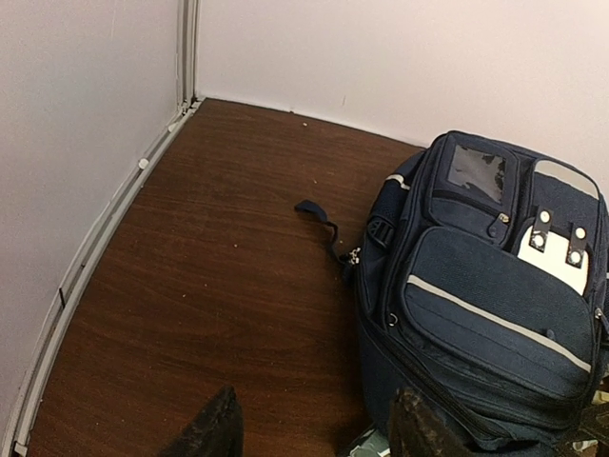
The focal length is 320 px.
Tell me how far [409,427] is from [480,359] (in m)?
0.191

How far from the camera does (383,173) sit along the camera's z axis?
20.33 inches

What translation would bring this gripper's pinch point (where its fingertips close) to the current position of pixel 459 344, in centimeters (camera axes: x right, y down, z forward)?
(12.0, 3.4, 14.2)

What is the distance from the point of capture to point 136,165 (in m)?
0.475

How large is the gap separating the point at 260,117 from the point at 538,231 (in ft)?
1.584

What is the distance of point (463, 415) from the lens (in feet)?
0.656

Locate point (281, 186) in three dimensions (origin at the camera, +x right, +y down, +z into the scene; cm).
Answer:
(-4.4, -7.3, 44.3)

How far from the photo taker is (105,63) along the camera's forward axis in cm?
30.1

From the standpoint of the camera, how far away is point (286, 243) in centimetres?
38.3

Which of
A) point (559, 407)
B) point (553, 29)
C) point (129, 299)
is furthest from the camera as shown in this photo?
point (553, 29)

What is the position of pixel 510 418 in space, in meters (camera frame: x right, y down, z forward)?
(0.163, 0.148, 0.200)

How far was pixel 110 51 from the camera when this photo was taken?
0.994 ft

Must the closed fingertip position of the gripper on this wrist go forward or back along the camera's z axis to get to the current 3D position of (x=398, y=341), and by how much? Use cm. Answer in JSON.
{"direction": "forward", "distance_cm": 14.5}

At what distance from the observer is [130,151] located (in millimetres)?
445

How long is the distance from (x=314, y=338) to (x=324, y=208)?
0.185 metres

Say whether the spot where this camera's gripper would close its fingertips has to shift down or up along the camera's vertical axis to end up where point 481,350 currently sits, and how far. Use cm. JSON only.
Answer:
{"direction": "down", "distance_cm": 4.2}

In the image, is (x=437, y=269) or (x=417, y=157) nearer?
(x=437, y=269)

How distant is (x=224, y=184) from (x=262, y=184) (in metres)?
0.053

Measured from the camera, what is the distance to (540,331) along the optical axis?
0.250 metres

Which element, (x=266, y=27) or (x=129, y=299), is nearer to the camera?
(x=129, y=299)

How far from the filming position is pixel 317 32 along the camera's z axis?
1.591ft

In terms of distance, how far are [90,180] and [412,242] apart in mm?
411

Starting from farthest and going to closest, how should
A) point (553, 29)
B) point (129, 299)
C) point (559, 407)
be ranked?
point (553, 29)
point (129, 299)
point (559, 407)

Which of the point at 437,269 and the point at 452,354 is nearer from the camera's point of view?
the point at 452,354

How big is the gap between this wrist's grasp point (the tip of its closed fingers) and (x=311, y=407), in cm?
20.4

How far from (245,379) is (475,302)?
225mm

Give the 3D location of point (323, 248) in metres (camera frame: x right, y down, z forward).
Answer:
(0.013, 0.013, 0.390)
